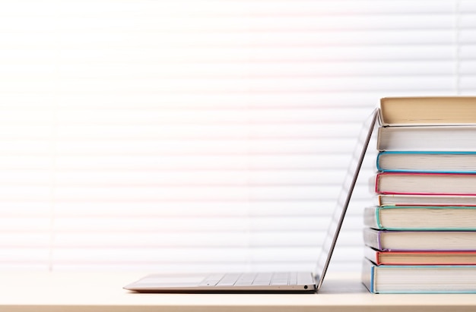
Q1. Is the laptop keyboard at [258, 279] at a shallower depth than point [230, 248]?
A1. yes

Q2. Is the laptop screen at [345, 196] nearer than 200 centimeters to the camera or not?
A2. yes

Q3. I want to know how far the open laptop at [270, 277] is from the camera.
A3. around 96.1 centimeters

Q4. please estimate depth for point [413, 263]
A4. around 87.1 centimeters

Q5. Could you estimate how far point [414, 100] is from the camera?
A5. around 86.6 centimeters

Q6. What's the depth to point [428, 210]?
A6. around 87.6 centimeters

